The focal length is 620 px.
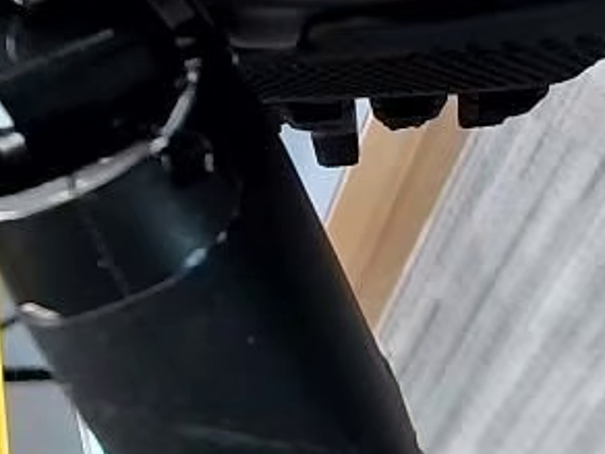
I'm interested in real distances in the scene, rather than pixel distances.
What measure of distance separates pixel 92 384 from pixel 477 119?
0.085 metres

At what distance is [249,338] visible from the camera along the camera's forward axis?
0.219ft

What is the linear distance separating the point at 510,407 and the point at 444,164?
376 millimetres

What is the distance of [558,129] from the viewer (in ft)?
2.673

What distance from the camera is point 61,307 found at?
0.210 ft

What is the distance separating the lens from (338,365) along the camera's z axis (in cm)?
7.3

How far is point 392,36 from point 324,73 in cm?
1.1

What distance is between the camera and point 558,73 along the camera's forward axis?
0.252ft

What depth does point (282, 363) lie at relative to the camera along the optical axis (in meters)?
0.069

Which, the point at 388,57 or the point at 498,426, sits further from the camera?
the point at 498,426

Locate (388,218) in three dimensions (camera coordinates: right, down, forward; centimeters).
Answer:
(14.0, -1.2, 99.5)

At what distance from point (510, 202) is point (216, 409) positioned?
2.847 ft

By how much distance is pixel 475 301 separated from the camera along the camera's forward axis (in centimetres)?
92.6

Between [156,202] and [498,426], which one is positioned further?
[498,426]

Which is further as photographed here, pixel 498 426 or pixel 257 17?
pixel 498 426

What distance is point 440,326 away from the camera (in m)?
0.987

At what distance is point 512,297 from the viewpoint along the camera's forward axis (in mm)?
862

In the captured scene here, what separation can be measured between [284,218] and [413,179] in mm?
917

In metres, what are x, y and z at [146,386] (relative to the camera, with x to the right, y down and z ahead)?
(-0.017, 0.017, 0.067)

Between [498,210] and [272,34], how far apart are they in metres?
0.881

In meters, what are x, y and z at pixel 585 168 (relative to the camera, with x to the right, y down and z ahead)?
(0.358, -0.073, 0.776)
